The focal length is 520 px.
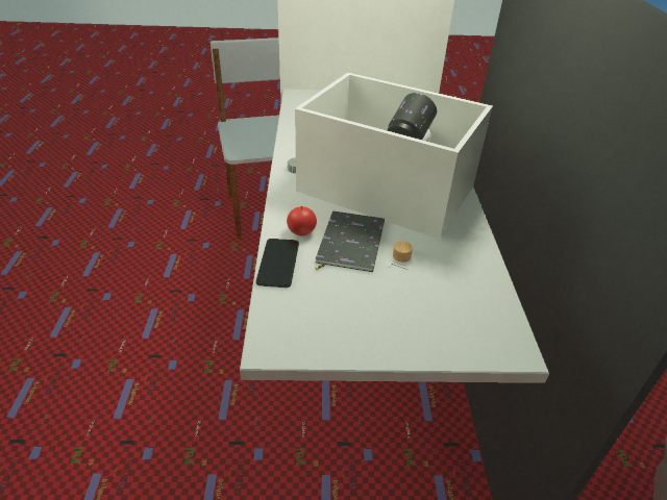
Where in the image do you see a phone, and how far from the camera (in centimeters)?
(277, 263), 108.5 centimeters

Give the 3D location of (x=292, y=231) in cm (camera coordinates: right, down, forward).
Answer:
(-9.1, -4.0, 115.1)

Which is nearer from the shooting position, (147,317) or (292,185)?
(292,185)

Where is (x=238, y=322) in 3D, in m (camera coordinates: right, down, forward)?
(-0.403, 0.306, 2.210)

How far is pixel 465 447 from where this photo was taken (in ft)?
5.903

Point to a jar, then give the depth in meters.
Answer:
[414,116], 1.129 meters

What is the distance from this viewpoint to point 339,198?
4.120 feet

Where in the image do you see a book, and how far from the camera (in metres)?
[350, 241], 1.145 metres

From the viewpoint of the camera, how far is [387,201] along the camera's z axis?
1192 mm

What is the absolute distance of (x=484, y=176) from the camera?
180.3 cm

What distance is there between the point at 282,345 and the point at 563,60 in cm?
93.1

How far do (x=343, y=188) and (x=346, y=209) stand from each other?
0.056 metres

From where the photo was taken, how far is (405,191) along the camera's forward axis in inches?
45.31

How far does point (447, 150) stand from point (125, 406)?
1.492 meters

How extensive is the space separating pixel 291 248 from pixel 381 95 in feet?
1.608

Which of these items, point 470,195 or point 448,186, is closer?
point 448,186

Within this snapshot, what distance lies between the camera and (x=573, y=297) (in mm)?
1159

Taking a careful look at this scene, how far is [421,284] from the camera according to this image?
106.0cm

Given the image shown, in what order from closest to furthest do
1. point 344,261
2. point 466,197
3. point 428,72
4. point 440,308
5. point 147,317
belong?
point 440,308 → point 344,261 → point 466,197 → point 428,72 → point 147,317

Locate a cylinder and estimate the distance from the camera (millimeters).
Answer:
(402,251), 1099 millimeters

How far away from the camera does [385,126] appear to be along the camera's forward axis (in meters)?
1.374
